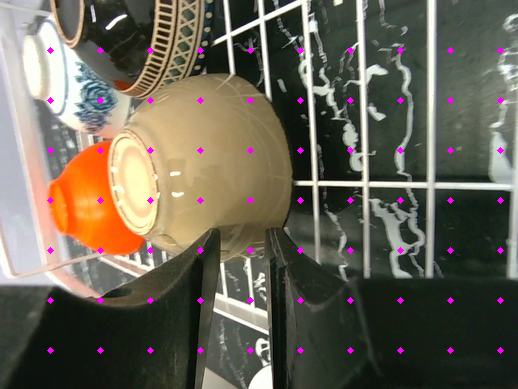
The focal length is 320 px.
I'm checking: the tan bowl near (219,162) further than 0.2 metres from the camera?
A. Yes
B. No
B
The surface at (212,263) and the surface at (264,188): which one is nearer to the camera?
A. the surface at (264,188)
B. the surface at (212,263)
B
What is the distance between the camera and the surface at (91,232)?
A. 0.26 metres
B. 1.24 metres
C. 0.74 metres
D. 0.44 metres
A
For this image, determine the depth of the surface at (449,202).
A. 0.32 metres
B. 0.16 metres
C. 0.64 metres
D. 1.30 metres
B
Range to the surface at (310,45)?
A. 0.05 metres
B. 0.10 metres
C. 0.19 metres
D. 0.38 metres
C
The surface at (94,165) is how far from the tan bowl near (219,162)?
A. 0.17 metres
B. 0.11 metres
A
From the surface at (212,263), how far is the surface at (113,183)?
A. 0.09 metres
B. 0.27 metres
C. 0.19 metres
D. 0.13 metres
A
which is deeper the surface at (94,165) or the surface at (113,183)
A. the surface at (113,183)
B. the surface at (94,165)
B
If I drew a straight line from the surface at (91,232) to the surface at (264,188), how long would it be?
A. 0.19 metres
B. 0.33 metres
A
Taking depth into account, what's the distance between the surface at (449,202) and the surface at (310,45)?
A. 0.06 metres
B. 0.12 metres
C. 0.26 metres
B
